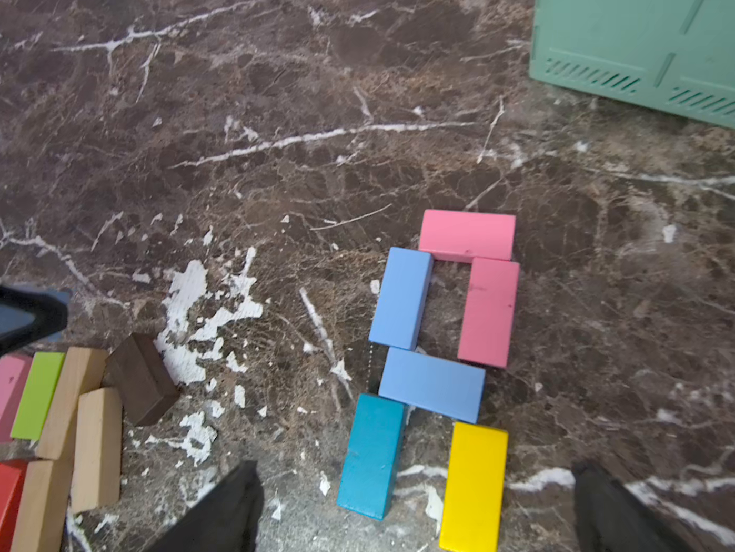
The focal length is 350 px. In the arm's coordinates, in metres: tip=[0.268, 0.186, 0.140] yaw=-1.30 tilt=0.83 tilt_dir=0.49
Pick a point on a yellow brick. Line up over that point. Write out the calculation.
Yellow brick: at (474, 492)
Where the gripper would land: (462, 448)
Error right in the picture ≈ 0.006 m
Error up in the picture ≈ -0.021 m
Picture right, in the arm's axes = (cos(yaw), sin(yaw)) = (cos(-1.30), sin(-1.30)) = (0.267, -0.964)
Picture up, in the arm's axes = (-sin(yaw), cos(yaw)) = (0.964, 0.267)
Move = error right × picture right + error up × picture up = 0.006 × (0.267, -0.964) + (-0.021) × (0.964, 0.267) = (-0.019, -0.011) m
New position = tip + move = (0.268, 0.186) + (-0.019, -0.011) = (0.249, 0.175) m
Distance to move = √((-0.019)² + (-0.011)²) = 0.022 m
Lined up before the move (within 0.02 m)? 0.022 ≥ 0.02, so no
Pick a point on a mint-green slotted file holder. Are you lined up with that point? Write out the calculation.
Mint-green slotted file holder: at (733, 45)
Where the gripper would land: (462, 448)
Error right in the picture ≈ 0.154 m
Error up in the picture ≈ 0.188 m
Picture right, in the arm's axes = (cos(yaw), sin(yaw)) = (cos(-1.30), sin(-1.30)) = (0.267, -0.964)
Picture up, in the arm's axes = (-sin(yaw), cos(yaw)) = (0.964, 0.267)
Move = error right × picture right + error up × picture up = 0.154 × (0.267, -0.964) + 0.188 × (0.964, 0.267) = (0.222, -0.098) m
New position = tip + move = (0.268, 0.186) + (0.222, -0.098) = (0.490, 0.088) m
Distance to move = √(0.222² + (-0.098)²) = 0.243 m
Lined up (within 0.02 m)? 0.243 ≥ 0.02, so no
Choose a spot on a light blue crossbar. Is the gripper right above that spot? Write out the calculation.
Light blue crossbar: at (430, 384)
Where the gripper would land: (462, 448)
Error right in the picture ≈ -0.018 m
Error up in the picture ≈ 0.032 m
Picture right, in the arm's axes = (cos(yaw), sin(yaw)) = (cos(-1.30), sin(-1.30)) = (0.267, -0.964)
Picture up, in the arm's axes = (-sin(yaw), cos(yaw)) = (0.964, 0.267)
Move = error right × picture right + error up × picture up = -0.018 × (0.267, -0.964) + 0.032 × (0.964, 0.267) = (0.026, 0.026) m
New position = tip + move = (0.268, 0.186) + (0.026, 0.026) = (0.294, 0.212) m
Distance to move = √(0.026² + 0.026²) = 0.037 m
Lined up (within 0.02 m)? 0.037 ≥ 0.02, so no
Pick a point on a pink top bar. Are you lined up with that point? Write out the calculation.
Pink top bar: at (466, 234)
Where the gripper would land: (462, 448)
Error right in the picture ≈ 0.007 m
Error up in the picture ≈ 0.119 m
Picture right, in the arm's axes = (cos(yaw), sin(yaw)) = (cos(-1.30), sin(-1.30)) = (0.267, -0.964)
Picture up, in the arm's axes = (-sin(yaw), cos(yaw)) = (0.964, 0.267)
Move = error right × picture right + error up × picture up = 0.007 × (0.267, -0.964) + 0.119 × (0.964, 0.267) = (0.117, 0.025) m
New position = tip + move = (0.268, 0.186) + (0.117, 0.025) = (0.385, 0.211) m
Distance to move = √(0.117² + 0.025²) = 0.120 m
Lined up (within 0.02 m)? 0.120 ≥ 0.02, so no
